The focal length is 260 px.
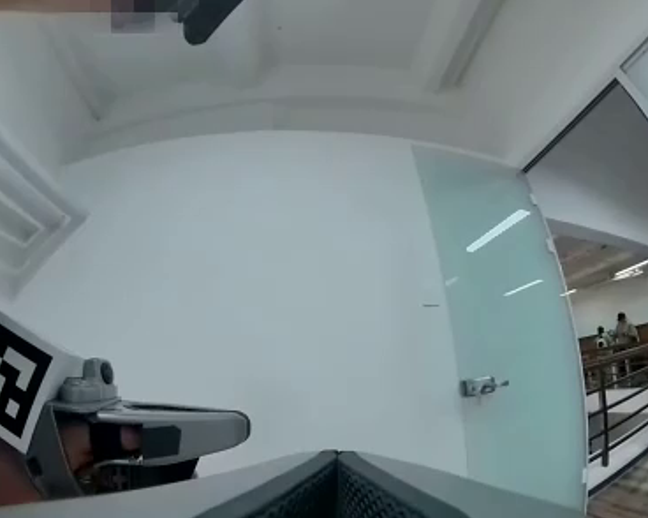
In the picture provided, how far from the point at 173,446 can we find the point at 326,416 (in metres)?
0.959

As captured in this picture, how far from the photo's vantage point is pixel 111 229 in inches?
49.02

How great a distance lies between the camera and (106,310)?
1.065 m

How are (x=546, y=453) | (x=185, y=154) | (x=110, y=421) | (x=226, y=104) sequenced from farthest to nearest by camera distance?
(x=226, y=104) → (x=185, y=154) → (x=546, y=453) → (x=110, y=421)

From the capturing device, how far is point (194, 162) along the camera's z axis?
1442 millimetres

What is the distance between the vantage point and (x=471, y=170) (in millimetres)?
1536

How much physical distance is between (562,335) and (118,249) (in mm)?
2399

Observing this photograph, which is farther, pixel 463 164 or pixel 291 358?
pixel 463 164

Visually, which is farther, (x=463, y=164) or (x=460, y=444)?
(x=463, y=164)

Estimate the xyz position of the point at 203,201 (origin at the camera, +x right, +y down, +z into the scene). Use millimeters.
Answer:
(-604, -304, 1331)

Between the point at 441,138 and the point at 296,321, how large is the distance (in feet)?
6.275

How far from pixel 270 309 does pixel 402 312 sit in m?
0.587

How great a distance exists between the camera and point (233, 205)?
133.0cm

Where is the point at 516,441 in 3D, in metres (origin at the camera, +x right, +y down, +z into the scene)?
(0.901, 0.799, 0.856)

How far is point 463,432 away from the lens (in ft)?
2.898

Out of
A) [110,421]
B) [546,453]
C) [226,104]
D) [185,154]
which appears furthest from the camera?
[226,104]

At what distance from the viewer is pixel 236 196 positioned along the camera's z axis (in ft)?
4.441

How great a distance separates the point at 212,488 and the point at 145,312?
128.6cm

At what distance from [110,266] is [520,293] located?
82.53 inches

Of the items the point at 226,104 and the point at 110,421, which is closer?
the point at 110,421

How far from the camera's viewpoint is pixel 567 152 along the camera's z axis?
2025mm

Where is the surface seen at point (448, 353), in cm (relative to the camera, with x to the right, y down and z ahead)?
(57.0, 41.2, 108.3)

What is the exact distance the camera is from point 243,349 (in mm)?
1035
